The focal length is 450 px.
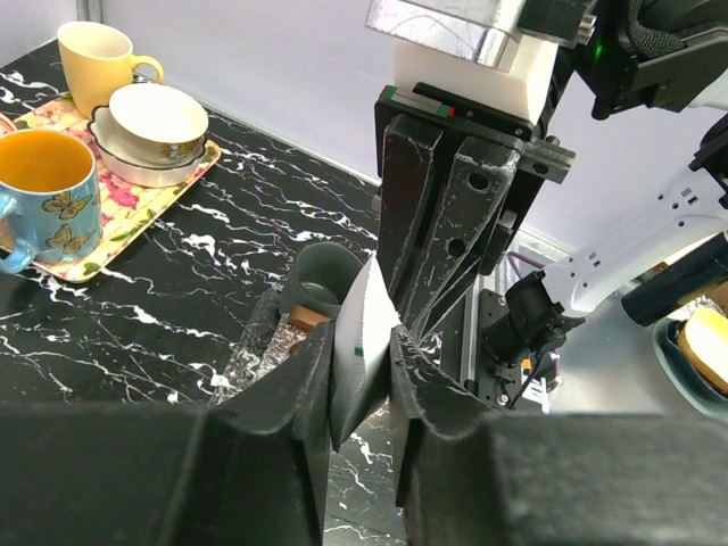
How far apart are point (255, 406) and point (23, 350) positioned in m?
0.459

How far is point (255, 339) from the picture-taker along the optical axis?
514mm

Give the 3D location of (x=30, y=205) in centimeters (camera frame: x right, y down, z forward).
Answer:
(-30.0, -6.4, 39.3)

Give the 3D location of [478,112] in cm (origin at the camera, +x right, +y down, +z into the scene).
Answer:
(4.3, -6.3, 16.7)

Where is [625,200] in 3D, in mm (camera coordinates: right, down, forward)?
(466, -137, 790)

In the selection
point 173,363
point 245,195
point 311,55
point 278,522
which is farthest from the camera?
point 311,55

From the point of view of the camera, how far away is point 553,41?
12.5cm

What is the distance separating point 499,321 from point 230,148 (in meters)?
0.479

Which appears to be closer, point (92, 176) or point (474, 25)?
point (474, 25)

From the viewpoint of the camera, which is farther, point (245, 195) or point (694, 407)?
point (694, 407)

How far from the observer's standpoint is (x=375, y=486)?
0.471 metres

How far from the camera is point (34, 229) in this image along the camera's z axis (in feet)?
1.375

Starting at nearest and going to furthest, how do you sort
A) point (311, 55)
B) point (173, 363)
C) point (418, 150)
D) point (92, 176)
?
point (418, 150) < point (92, 176) < point (173, 363) < point (311, 55)

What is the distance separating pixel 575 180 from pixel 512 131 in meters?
0.700

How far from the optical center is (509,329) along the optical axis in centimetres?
59.7

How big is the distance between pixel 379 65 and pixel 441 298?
0.567 m

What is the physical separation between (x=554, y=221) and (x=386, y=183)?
2.472ft

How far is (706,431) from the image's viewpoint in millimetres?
33

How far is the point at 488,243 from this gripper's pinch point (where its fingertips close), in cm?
9.4

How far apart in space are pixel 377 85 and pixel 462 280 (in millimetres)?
572

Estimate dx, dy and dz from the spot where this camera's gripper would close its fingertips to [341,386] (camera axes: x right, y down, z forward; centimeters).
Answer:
(-0.4, 0.8, -3.7)

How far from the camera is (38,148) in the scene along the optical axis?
432 millimetres

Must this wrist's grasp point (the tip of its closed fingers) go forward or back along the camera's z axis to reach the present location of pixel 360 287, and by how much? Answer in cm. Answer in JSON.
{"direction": "back", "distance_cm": 2.5}

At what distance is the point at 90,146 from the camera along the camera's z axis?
576 mm

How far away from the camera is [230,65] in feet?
2.403

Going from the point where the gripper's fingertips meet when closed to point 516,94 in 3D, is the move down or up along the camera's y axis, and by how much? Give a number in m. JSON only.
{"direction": "up", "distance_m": 0.082}

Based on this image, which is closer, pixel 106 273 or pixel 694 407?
pixel 106 273
